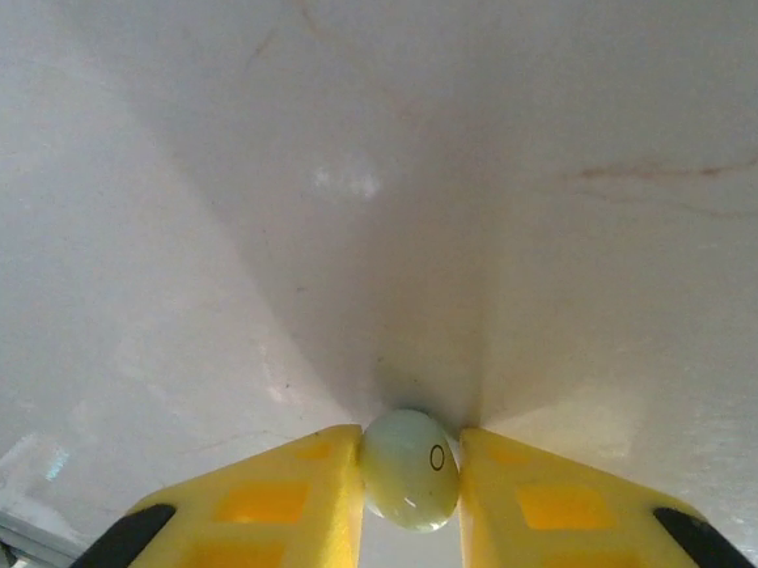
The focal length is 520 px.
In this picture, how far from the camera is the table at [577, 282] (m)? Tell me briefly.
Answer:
The depth is 0.064 meters.
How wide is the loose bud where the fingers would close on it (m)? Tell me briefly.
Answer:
Best guess: 0.016 meters.
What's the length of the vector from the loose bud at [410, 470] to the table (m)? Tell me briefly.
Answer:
I get 0.039 meters.
